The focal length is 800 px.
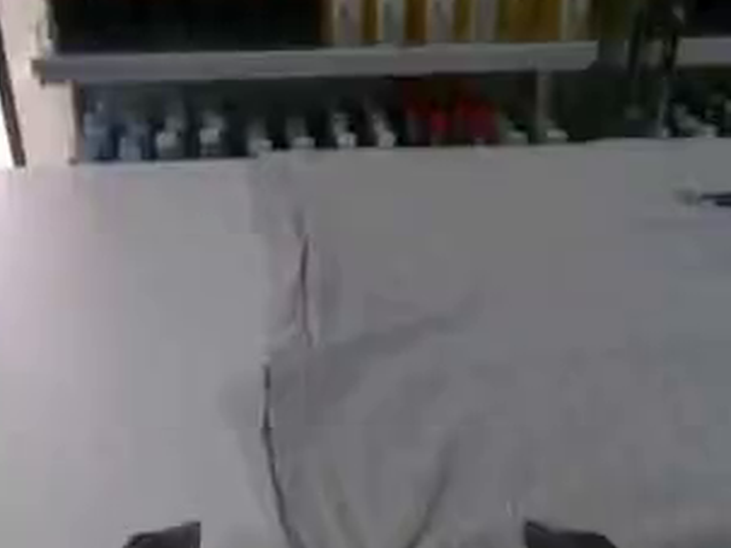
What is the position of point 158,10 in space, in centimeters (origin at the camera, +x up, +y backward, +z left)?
(40.5, -125.3, 32.4)

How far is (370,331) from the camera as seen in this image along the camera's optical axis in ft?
1.15

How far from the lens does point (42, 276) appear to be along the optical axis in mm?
400

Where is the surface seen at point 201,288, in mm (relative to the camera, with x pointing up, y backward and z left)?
(-7, -388, 81)

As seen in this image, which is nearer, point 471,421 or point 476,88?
point 471,421

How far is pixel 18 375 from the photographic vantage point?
1.038 ft

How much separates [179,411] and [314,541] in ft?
0.28

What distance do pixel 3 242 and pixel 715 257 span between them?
386mm

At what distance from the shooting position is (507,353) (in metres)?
0.34

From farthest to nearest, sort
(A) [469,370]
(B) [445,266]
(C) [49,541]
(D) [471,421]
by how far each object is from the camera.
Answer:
(B) [445,266] → (A) [469,370] → (D) [471,421] → (C) [49,541]

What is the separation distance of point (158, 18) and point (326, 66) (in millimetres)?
274

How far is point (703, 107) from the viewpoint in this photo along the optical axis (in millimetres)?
1533

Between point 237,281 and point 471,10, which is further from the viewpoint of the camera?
point 471,10

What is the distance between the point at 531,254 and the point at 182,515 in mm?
249

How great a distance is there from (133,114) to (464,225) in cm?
116.3

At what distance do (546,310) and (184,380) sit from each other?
0.551 feet

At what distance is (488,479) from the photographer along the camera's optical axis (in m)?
0.26

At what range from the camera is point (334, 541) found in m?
0.24

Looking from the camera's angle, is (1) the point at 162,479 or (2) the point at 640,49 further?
(2) the point at 640,49

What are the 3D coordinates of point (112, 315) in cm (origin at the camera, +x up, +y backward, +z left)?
(-1.9, -36.4, 11.8)

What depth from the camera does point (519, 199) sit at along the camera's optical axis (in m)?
0.50

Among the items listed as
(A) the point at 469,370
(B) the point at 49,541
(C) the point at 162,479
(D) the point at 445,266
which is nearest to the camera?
(B) the point at 49,541

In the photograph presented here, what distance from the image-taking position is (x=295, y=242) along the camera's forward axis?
44.0 centimetres
